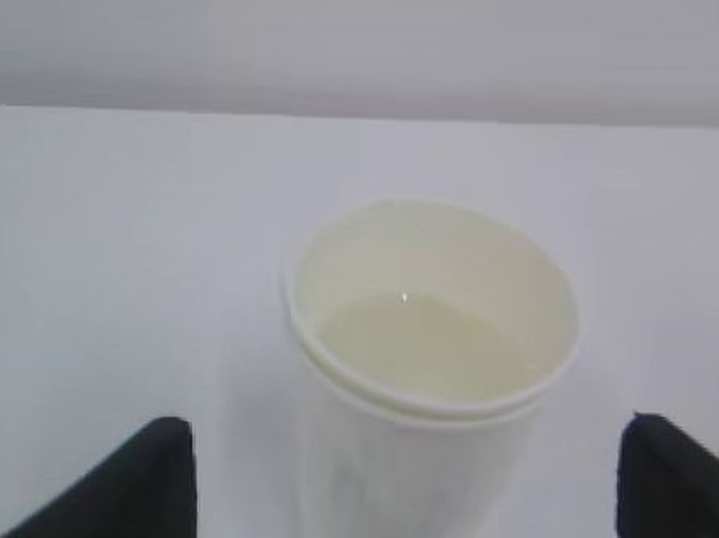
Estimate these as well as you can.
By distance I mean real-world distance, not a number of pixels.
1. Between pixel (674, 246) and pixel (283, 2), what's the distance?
Around 22.0 cm, point to point.
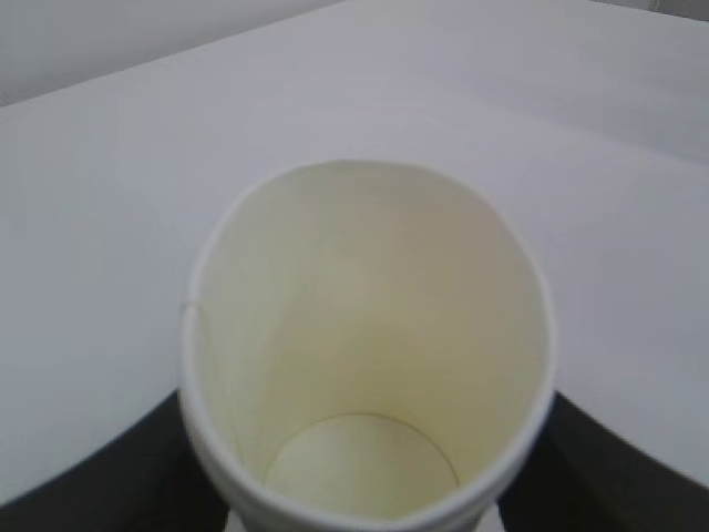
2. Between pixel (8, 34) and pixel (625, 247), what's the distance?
Around 36.0 cm, point to point.
